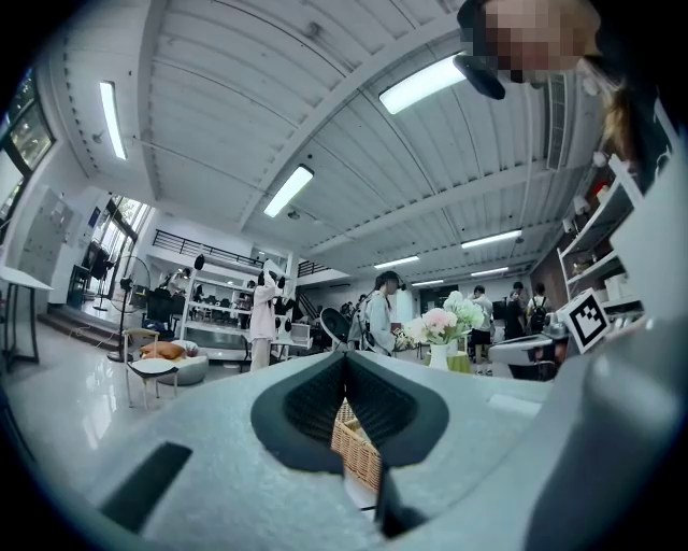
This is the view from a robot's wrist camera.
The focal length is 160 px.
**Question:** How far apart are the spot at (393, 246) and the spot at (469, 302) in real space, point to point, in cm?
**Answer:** Approximately 374.6 centimetres

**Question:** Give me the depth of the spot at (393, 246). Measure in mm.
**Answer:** Approximately 3996 millimetres

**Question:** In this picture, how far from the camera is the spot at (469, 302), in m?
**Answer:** Approximately 0.430 metres

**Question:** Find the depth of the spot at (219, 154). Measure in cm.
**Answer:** Approximately 156.8 centimetres

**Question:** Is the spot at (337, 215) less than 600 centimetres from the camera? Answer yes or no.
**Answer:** Yes

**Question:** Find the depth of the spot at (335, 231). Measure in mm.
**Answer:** Approximately 3533 millimetres

